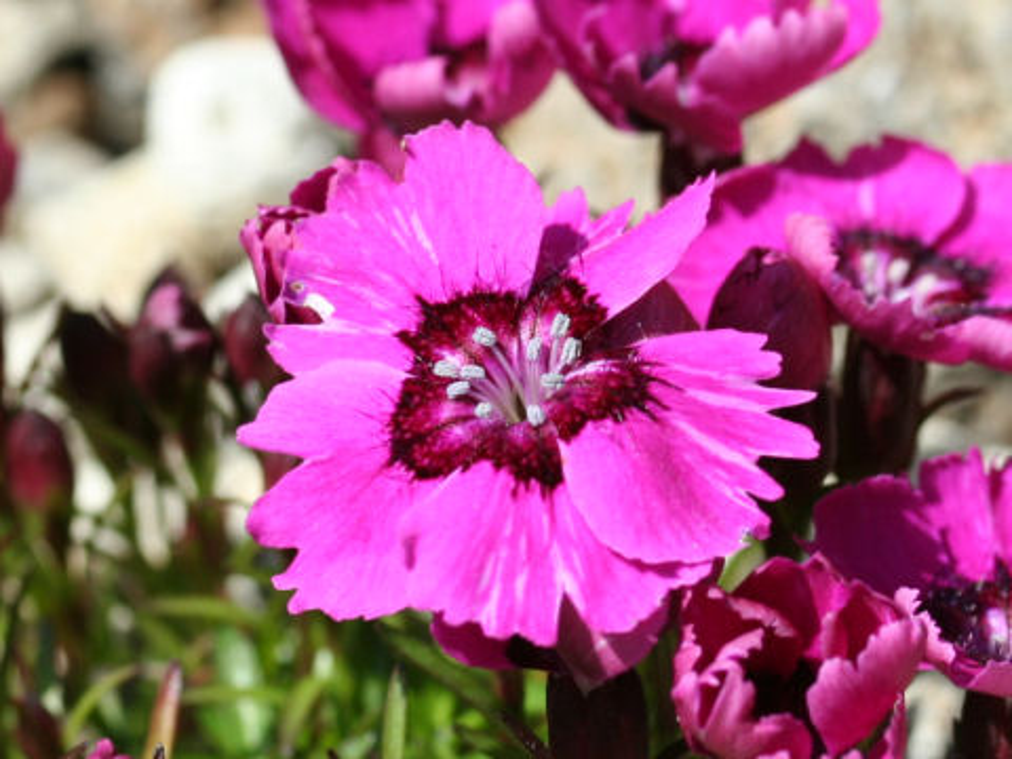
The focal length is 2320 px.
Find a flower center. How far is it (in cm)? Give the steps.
Position in the image: (509, 382)
Opposite edges: (388, 424), (631, 348)
Span in the image = sqrt((631 - 388)^2 + (424 - 348)^2) = 255 px
Actual span: about 1.3 cm
Depth = focal length * actual span / span in the image = 2320 * 1.3 / 255 = 11.8 cm
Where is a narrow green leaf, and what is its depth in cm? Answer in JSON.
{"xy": [203, 610], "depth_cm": 16.1}
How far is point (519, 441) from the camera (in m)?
0.116
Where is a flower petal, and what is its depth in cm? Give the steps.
Position in the image: (688, 452)
Opposite edges: (608, 545), (772, 355)
Span in the image = sqrt((772 - 608)^2 + (545 - 355)^2) = 251 px
Actual span: about 1.2 cm
Depth = focal length * actual span / span in the image = 2320 * 1.2 / 251 = 11.1 cm
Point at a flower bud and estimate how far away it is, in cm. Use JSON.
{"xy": [779, 315], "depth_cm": 12.1}
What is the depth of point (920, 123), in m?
0.239
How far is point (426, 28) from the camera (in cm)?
16.3
